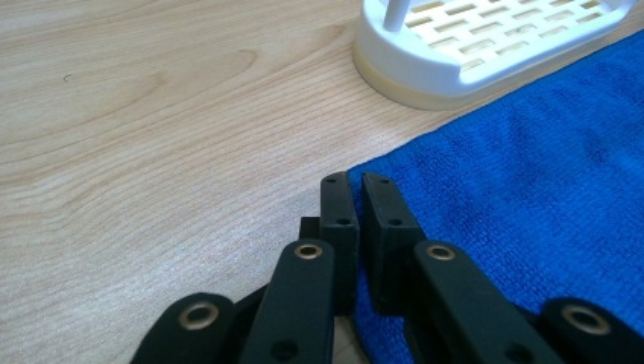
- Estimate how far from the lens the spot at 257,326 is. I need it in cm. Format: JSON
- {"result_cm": 5.0}
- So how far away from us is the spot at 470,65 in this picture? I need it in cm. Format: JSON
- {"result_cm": 14.2}
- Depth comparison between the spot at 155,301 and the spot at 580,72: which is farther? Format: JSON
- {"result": "spot at 580,72"}
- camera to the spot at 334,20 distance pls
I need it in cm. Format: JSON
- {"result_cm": 17.3}
